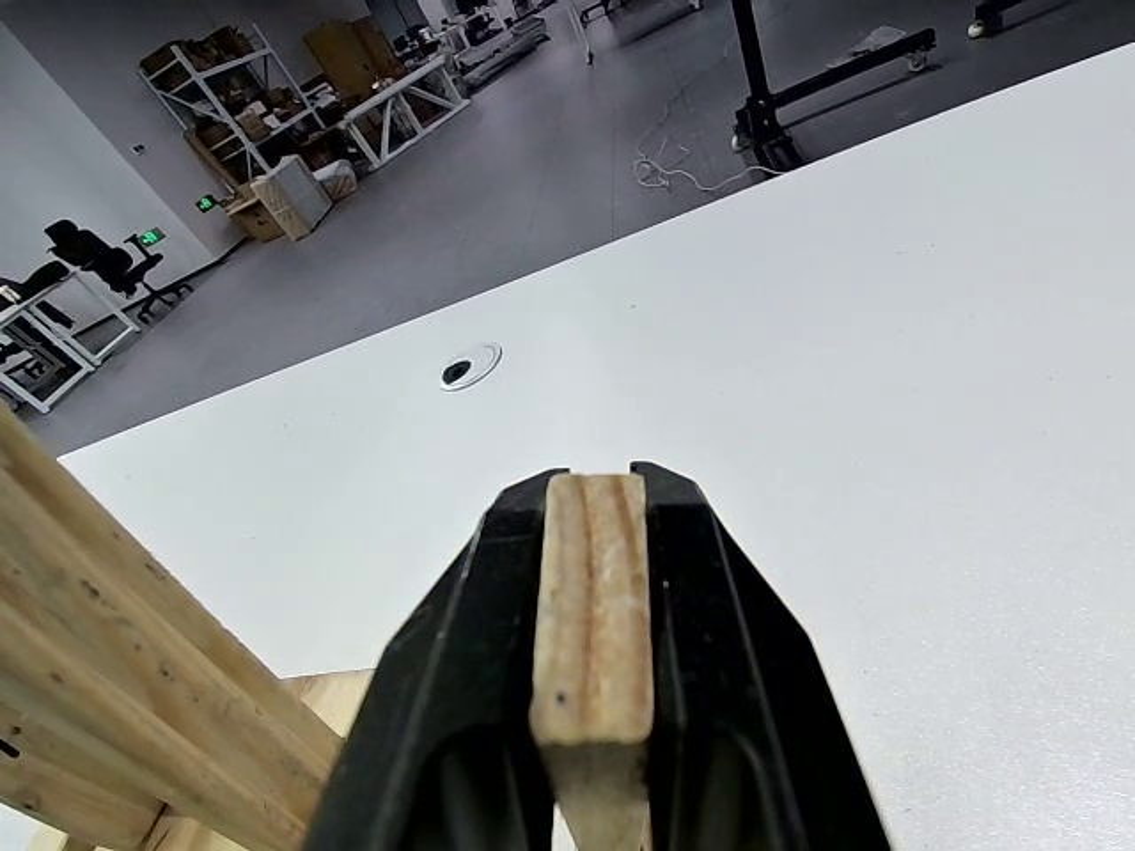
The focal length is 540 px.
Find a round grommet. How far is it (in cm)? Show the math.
Pixel: (463, 371)
Endpoints: (440, 382), (500, 352)
Size in pixels = √((500 - 440)² + (382 - 352)²) = 67 px
Actual size ≈ 5.7 cm
Depth = focal length × actual size / size in pixels = 540 × 5.7 / 67 = 45.9 cm
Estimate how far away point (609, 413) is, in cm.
33.0
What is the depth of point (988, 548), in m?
0.192
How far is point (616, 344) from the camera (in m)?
0.377
